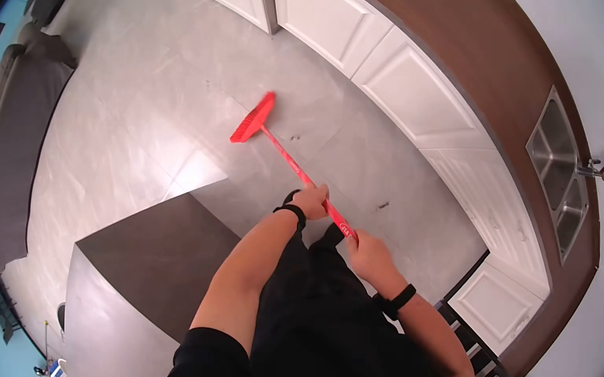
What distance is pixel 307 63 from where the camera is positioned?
48.69 inches

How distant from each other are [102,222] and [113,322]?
124.9cm

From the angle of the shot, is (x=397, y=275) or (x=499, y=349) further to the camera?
(x=499, y=349)

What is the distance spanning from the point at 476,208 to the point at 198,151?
162.9 centimetres

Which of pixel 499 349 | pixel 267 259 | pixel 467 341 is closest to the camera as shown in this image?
pixel 267 259

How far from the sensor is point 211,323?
239mm

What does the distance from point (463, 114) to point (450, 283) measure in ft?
4.728

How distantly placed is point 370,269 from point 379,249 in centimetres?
5.5

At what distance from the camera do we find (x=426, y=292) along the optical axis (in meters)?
1.477

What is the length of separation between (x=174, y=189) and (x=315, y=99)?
0.984 metres

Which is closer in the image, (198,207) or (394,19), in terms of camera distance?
(394,19)

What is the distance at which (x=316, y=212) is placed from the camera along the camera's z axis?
0.561 metres

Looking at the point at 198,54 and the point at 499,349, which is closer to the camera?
the point at 499,349

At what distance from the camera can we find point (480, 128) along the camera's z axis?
0.598 meters

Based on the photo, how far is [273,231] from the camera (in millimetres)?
420

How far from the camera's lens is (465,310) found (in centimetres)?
120.1

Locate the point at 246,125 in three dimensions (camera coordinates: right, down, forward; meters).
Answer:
(-0.297, -0.341, 1.251)

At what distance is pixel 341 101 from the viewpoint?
50.28 inches

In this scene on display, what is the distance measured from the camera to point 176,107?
1.278m

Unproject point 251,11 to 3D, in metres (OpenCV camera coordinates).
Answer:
(-0.289, -0.995, 1.061)

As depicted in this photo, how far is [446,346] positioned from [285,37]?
1495 millimetres

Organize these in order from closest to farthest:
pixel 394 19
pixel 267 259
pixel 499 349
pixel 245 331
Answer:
pixel 245 331 → pixel 267 259 → pixel 394 19 → pixel 499 349

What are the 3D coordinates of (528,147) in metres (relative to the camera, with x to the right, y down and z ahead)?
(0.752, -0.163, 0.537)
